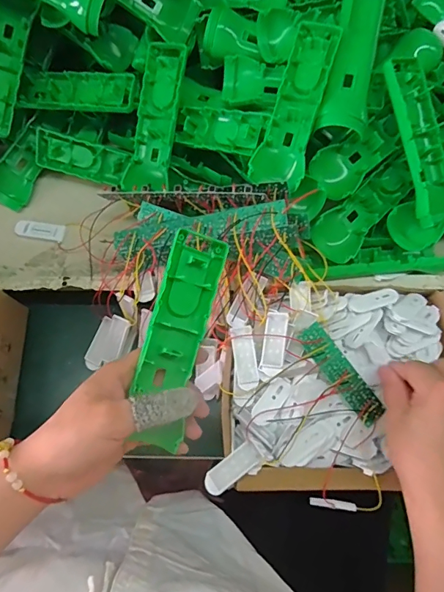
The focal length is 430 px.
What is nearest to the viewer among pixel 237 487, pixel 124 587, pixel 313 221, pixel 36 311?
pixel 124 587

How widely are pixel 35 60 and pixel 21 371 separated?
1.117 ft

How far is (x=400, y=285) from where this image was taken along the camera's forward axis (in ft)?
1.374

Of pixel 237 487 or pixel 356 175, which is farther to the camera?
pixel 356 175

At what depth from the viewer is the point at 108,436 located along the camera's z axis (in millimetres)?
271

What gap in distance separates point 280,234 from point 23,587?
31.1cm

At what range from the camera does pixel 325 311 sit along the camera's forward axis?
16.25 inches

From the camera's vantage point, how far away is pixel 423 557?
0.291 m

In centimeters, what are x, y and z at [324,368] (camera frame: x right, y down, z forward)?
(9.3, 6.6, 38.9)

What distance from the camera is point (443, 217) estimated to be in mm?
416

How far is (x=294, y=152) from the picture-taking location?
39.9 cm

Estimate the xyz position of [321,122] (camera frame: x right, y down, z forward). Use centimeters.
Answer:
(9.1, -15.9, 39.4)

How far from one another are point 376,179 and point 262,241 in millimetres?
139

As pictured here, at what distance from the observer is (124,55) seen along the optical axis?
1.543ft

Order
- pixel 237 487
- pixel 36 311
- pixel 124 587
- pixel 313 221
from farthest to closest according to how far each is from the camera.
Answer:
pixel 36 311, pixel 313 221, pixel 237 487, pixel 124 587

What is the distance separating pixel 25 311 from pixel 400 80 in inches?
17.32

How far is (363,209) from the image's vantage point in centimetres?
43.6

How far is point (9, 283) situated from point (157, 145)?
0.211 m

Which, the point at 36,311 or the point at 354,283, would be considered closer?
the point at 354,283

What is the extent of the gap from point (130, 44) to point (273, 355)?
36.5 centimetres

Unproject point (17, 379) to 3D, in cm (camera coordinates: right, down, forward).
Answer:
(-20.6, 8.4, 43.0)

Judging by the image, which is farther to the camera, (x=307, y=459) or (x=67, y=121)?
(x=67, y=121)

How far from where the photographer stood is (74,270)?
46.8 centimetres
